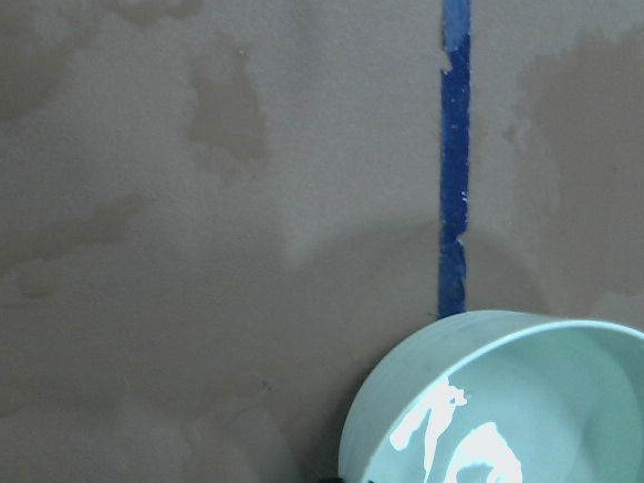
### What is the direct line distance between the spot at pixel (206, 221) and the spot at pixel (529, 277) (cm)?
11.4 cm

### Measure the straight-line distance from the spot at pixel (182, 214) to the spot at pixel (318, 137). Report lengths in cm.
4.8 cm

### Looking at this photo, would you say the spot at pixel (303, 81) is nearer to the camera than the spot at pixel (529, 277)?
Yep

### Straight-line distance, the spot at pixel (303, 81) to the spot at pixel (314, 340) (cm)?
8.3 cm

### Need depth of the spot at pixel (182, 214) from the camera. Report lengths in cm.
15.2 cm

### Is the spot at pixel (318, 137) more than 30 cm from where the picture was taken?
Nope

